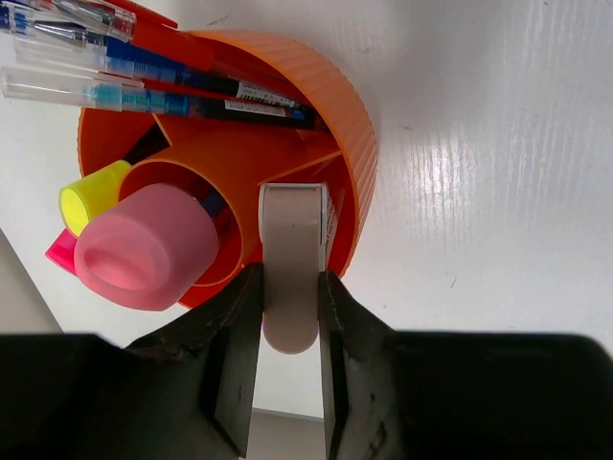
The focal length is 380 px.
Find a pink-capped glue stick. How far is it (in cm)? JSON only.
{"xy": [147, 248], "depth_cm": 12.7}
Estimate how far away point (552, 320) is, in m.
0.263
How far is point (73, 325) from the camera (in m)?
0.447
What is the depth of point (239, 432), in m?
0.101
